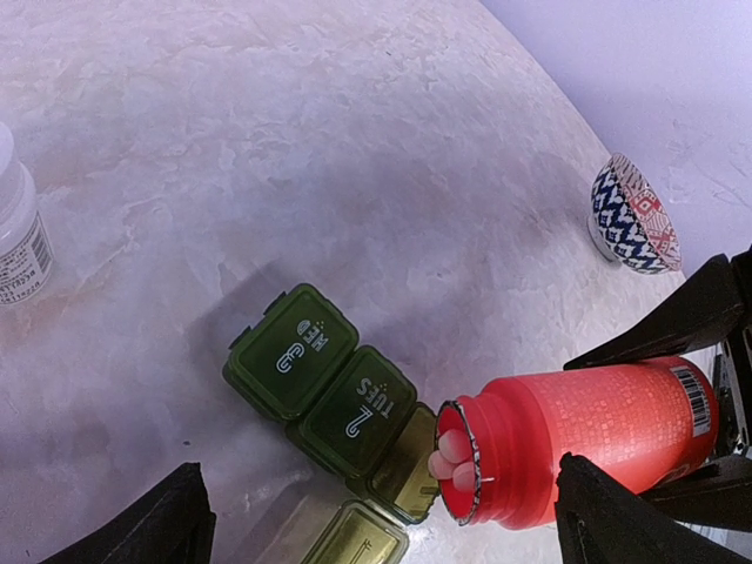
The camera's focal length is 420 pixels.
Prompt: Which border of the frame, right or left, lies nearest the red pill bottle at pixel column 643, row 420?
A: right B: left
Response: A

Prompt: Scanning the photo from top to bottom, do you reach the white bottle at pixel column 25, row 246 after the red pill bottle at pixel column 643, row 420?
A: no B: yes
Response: A

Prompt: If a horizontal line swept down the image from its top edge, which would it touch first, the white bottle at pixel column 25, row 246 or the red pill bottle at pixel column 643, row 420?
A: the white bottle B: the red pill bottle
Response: A

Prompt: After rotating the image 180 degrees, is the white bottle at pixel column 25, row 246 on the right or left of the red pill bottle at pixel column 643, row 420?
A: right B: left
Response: A

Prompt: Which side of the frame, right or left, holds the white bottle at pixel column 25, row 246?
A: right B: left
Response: B

